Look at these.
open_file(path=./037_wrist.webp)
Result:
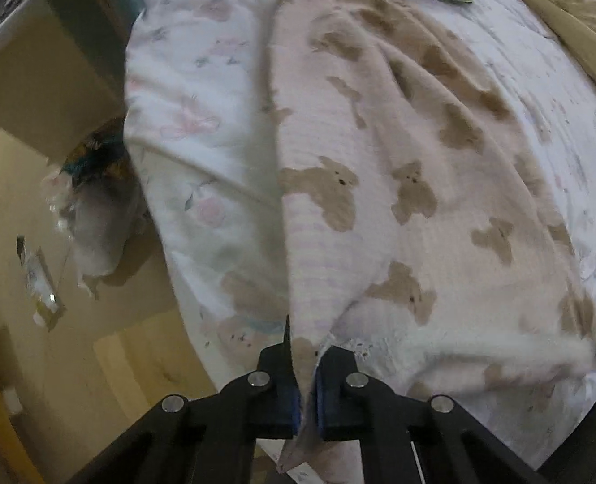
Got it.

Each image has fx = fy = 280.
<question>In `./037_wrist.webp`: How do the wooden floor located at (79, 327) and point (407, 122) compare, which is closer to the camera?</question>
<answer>point (407, 122)</answer>
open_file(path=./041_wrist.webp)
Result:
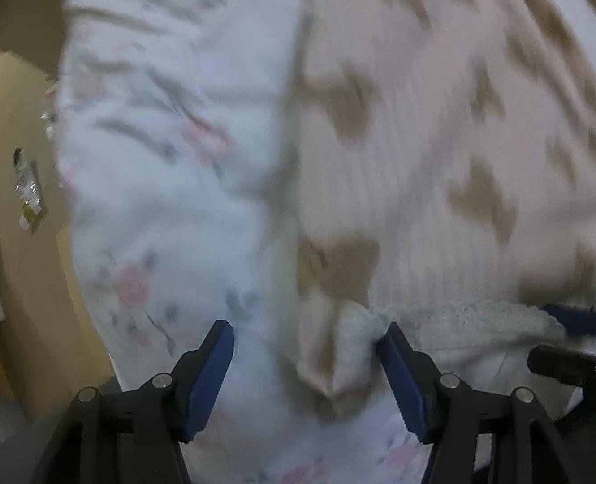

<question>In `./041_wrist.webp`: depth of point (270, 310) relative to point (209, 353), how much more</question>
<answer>about 2.9 cm</answer>
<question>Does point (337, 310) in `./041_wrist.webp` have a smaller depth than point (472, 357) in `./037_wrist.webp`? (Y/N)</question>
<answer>Y</answer>
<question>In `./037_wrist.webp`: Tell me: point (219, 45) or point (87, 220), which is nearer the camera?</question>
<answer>point (219, 45)</answer>
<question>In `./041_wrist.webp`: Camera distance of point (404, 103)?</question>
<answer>about 11.1 cm</answer>
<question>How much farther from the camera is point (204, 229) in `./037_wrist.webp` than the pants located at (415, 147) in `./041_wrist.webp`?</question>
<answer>6.6 cm</answer>
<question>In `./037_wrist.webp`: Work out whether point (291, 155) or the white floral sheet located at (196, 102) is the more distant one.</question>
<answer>the white floral sheet located at (196, 102)</answer>
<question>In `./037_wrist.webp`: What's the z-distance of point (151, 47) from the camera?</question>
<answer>about 19.1 cm</answer>
